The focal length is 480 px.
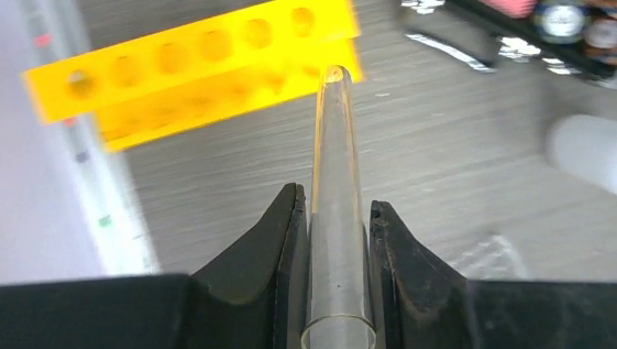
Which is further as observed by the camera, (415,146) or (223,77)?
(415,146)

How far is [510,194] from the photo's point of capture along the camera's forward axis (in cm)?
45.5

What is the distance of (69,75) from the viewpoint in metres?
0.343

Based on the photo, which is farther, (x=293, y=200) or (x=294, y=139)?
(x=294, y=139)

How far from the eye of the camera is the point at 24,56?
0.471m

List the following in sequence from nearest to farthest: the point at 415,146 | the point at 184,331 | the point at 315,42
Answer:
1. the point at 184,331
2. the point at 315,42
3. the point at 415,146

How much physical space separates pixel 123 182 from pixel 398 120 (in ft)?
0.851

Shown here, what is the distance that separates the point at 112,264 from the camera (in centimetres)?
49.2

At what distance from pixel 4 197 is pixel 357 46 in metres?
0.317

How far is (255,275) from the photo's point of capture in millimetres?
84

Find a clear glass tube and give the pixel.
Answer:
(332, 134)

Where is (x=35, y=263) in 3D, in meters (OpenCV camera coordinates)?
(-0.226, 0.074, 0.422)

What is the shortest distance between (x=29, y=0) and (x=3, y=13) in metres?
0.024

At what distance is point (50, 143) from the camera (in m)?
0.480

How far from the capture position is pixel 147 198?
45.7cm

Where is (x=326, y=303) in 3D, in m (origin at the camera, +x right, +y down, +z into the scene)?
(0.004, 0.030, 0.113)

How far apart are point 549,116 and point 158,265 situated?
15.79 inches

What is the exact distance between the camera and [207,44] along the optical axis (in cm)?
33.7
